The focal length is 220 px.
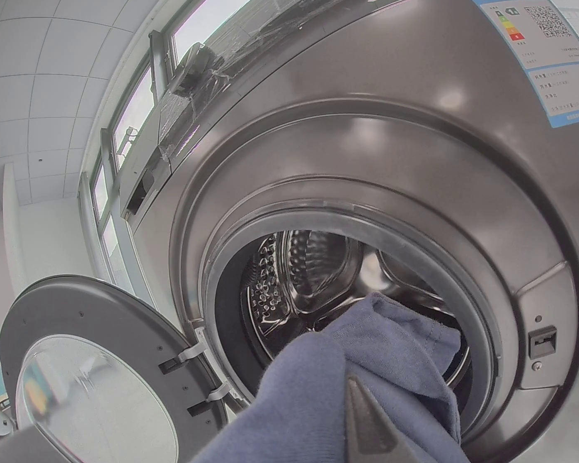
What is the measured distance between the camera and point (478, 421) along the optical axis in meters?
0.094

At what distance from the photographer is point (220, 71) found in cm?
17.5

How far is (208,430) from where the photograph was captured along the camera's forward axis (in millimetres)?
232

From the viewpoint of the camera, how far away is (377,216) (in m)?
0.132

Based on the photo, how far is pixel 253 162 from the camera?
0.604 feet

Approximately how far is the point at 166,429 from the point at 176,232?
28.9 centimetres

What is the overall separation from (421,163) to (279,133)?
0.346 ft

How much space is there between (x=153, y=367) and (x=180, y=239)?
0.183m

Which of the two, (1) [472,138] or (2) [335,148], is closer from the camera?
(1) [472,138]

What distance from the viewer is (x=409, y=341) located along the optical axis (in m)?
0.083

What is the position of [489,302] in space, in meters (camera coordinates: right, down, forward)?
(0.127, 0.043, 0.096)

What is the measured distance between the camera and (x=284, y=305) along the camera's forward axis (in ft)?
1.829

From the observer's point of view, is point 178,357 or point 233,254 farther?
point 178,357

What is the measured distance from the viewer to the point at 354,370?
78 millimetres

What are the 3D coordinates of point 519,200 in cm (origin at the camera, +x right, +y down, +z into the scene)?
(12.9, -2.3, 8.0)

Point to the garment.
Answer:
(301,427)

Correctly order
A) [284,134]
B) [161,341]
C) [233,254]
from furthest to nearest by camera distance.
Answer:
[161,341]
[233,254]
[284,134]

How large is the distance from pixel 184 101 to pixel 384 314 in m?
0.272
